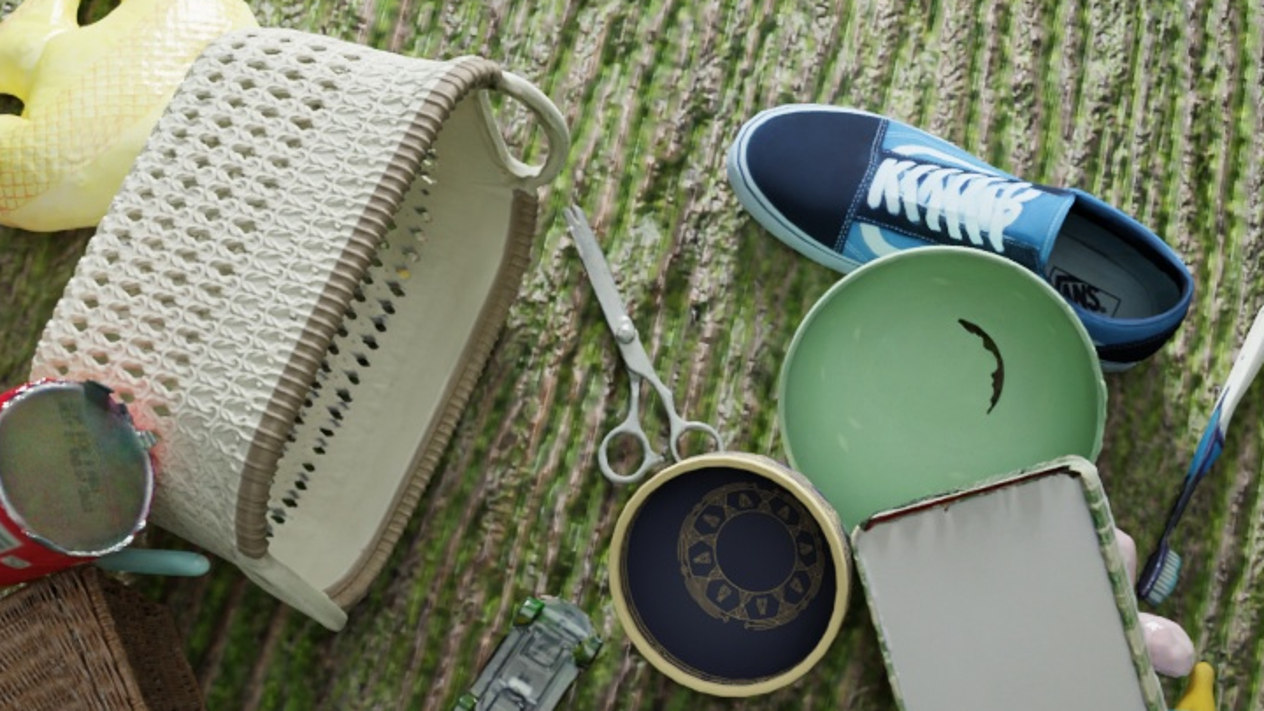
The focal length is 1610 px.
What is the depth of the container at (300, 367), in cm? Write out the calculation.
Edges: (471, 56), (213, 557)
Actual size parallel to the image plane ≈ 24.7 cm
Size in pixels = √((471 − 213)² + (557 − 56)²) = 564 px
Depth = focal length × actual size ÷ size in pixels = 1610 × 24.7 ÷ 564 = 70.5 cm
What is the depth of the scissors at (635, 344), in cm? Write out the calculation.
Edges: (567, 205), (718, 451)
Actual size parallel to the image plane ≈ 14.4 cm
Size in pixels = √((718 − 567)² + (451 − 205)²) = 289 px
Depth = focal length × actual size ÷ size in pixels = 1610 × 14.4 ÷ 289 = 80.2 cm
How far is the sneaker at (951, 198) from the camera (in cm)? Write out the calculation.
Edges: (730, 147), (1187, 313)
Actual size parallel to the image plane ≈ 23.9 cm
Size in pixels = √((1187 − 730)² + (313 − 147)²) = 486 px
Depth = focal length × actual size ÷ size in pixels = 1610 × 23.9 ÷ 486 = 79.2 cm
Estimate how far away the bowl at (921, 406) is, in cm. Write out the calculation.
Edges: (779, 429), (1090, 337)
Actual size parallel to the image plane ≈ 15.5 cm
Size in pixels = √((1090 − 779)² + (429 − 337)²) = 324 px
Depth = focal length × actual size ÷ size in pixels = 1610 × 15.5 ÷ 324 = 77.0 cm
